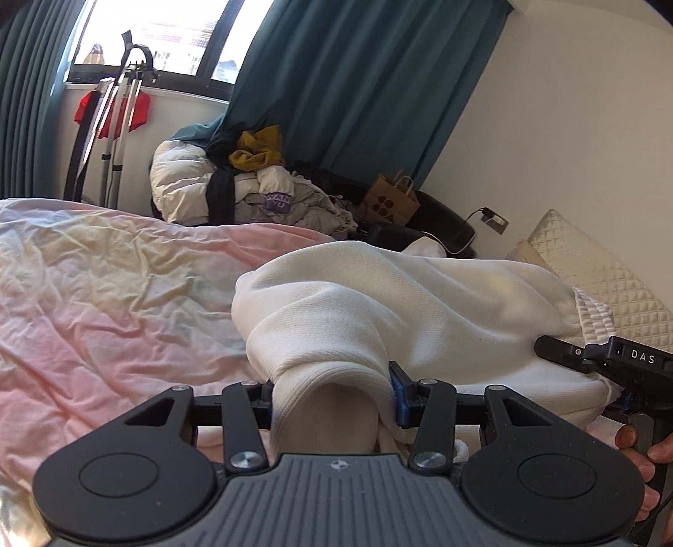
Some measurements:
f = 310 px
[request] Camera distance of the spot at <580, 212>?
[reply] 4.1 ft
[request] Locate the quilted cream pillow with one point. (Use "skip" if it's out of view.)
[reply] <597, 269>
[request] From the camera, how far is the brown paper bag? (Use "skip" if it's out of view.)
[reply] 5.9 ft
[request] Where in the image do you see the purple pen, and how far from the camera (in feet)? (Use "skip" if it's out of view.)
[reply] skip
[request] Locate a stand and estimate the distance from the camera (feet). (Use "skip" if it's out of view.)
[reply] <122, 122>, 3.3 ft
